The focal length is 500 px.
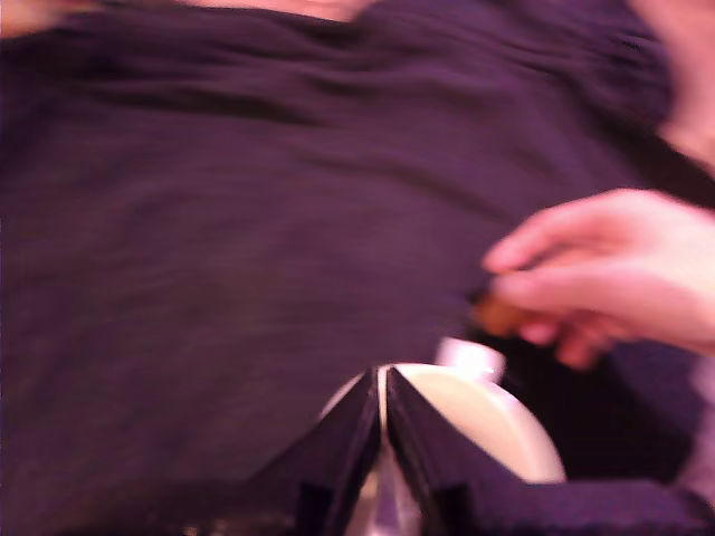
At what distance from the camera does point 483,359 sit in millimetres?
218

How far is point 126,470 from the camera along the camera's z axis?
0.24 metres

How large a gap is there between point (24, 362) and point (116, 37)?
0.24 m

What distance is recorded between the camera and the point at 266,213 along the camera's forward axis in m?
0.33

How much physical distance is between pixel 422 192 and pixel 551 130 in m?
0.11

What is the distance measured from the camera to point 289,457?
0.08 metres

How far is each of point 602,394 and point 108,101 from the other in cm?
38.5

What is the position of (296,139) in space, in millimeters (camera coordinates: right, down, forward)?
(-47, -99, 373)

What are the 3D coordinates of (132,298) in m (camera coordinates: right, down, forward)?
(-0.132, 0.015, 0.292)

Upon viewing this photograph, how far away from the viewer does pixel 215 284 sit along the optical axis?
0.30 metres

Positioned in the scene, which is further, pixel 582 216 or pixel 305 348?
pixel 305 348

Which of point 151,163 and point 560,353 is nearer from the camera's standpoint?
point 560,353

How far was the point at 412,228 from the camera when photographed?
0.34 metres

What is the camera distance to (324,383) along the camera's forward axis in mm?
274

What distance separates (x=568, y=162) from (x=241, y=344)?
25.7cm

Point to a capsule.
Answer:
(503, 317)

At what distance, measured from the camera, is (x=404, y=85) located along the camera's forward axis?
378mm

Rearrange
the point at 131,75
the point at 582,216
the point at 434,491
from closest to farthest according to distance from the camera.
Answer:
the point at 434,491 < the point at 582,216 < the point at 131,75
